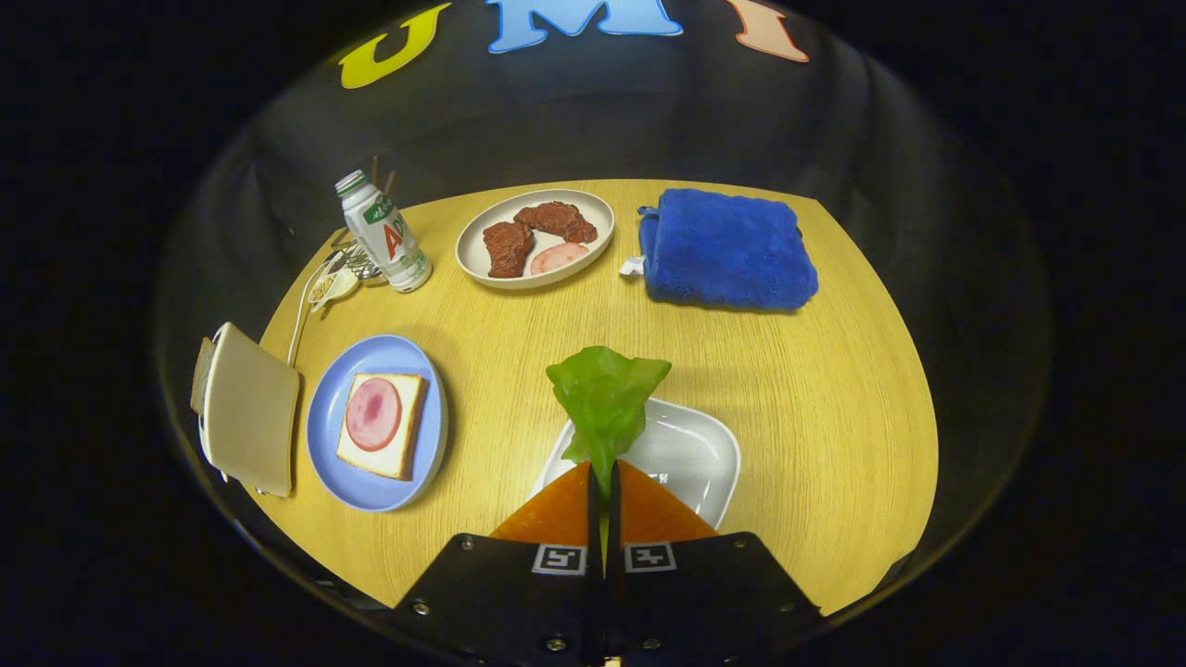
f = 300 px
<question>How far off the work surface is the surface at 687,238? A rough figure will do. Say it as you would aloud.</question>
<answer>six centimetres</answer>
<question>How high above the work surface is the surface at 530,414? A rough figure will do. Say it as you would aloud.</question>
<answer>zero centimetres</answer>
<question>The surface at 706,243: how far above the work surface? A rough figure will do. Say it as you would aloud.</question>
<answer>six centimetres</answer>
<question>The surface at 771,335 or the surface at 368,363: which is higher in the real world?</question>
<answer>the surface at 368,363</answer>
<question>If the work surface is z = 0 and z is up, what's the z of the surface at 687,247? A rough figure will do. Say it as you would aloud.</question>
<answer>six centimetres</answer>
